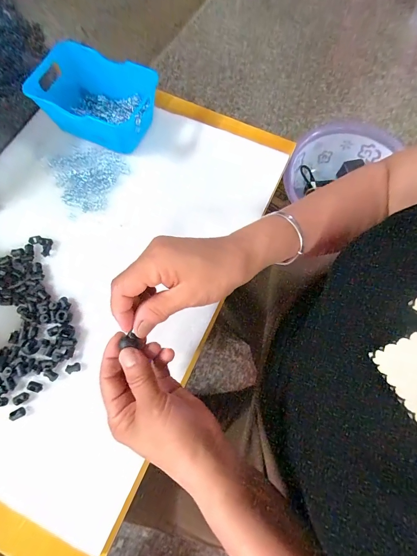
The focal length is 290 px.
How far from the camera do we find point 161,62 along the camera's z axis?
110.8cm

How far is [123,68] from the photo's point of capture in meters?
0.39

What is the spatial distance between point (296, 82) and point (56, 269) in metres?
1.14

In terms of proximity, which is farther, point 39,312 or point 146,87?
point 146,87

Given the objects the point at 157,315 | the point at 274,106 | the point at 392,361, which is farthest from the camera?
the point at 274,106

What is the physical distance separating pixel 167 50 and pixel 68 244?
1077mm

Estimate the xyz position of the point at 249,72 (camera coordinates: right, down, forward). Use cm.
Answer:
(15.1, -75.5, 107.6)

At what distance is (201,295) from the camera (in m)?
0.23

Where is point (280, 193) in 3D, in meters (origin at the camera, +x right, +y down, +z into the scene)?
(0.185, -0.218, 0.753)

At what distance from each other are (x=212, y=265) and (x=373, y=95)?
1199 mm

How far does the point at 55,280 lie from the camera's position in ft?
1.18

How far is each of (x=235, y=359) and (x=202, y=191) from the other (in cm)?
54.8

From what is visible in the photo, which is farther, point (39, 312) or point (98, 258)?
point (98, 258)

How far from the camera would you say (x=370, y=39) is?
112.5cm

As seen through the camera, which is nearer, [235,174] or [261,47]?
[235,174]

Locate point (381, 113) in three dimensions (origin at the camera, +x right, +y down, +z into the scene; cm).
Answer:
(63.9, -60.6, 108.1)

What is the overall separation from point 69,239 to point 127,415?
9.63 inches

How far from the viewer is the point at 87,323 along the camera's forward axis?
34.6 cm

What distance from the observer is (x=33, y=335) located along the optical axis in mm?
335

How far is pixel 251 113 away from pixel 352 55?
0.51 m

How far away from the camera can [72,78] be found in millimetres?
405

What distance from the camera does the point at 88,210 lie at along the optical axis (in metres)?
0.39

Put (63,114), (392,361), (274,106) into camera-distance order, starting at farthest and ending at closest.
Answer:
(274,106) → (63,114) → (392,361)
